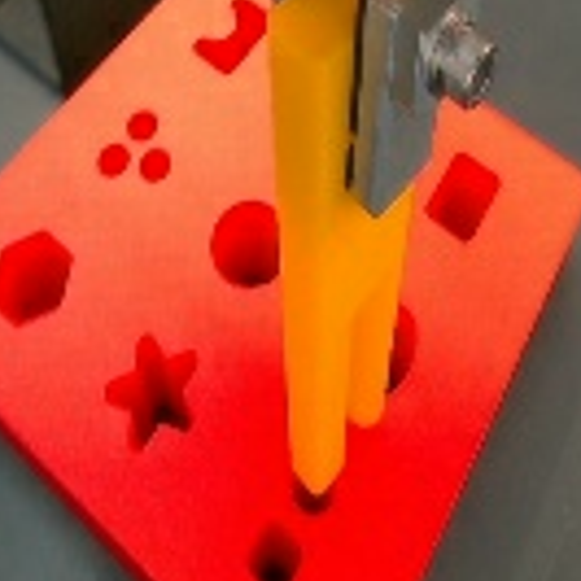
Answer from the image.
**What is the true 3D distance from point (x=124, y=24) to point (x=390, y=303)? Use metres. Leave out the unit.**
0.280

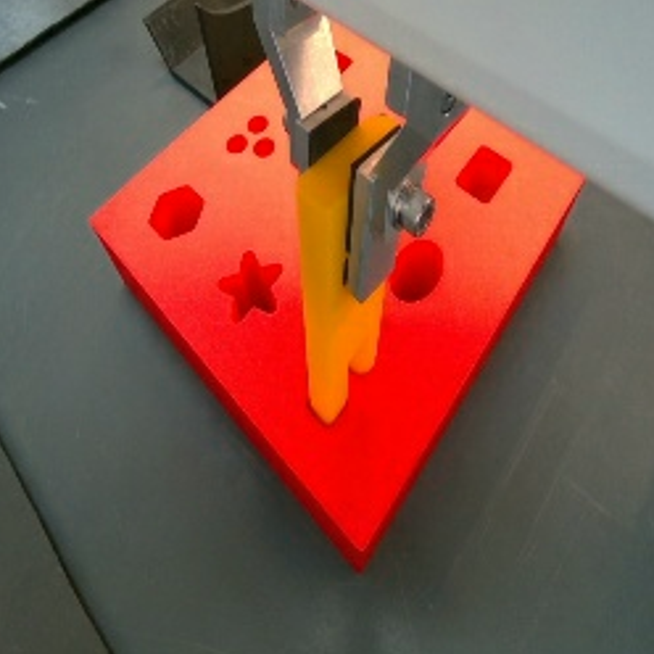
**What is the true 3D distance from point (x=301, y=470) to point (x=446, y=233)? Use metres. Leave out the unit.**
0.138

